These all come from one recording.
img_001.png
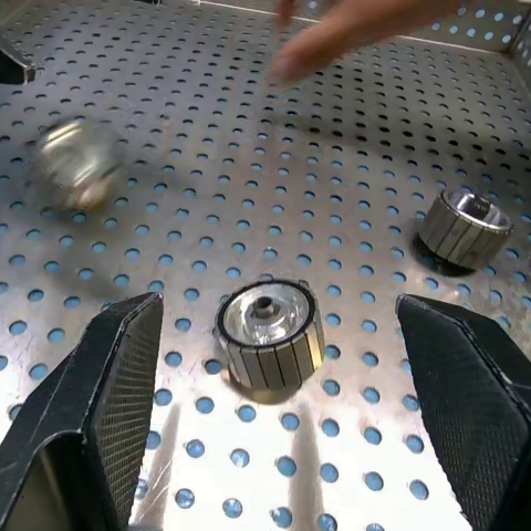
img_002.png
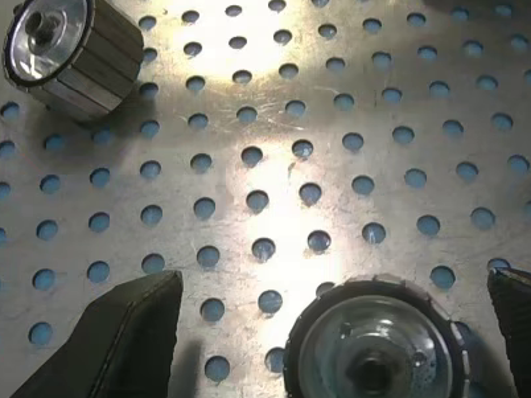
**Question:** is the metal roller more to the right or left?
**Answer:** Left

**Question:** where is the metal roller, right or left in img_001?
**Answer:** Right

